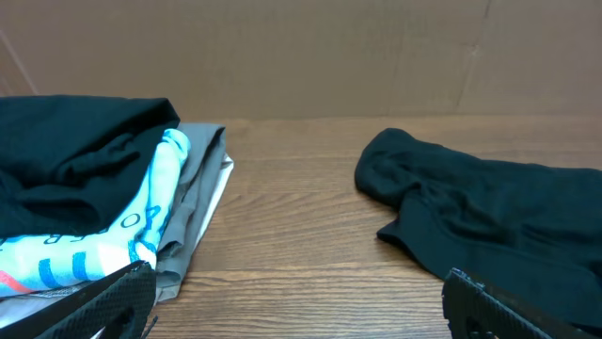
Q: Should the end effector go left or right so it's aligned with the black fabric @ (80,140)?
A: left
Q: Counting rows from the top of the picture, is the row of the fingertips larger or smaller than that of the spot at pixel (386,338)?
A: smaller
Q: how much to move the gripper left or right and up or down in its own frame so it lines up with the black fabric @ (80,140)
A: left by 198 mm / down by 23 mm
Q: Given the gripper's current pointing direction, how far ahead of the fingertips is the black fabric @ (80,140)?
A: roughly 183 mm
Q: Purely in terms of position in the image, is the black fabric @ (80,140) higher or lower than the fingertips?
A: higher
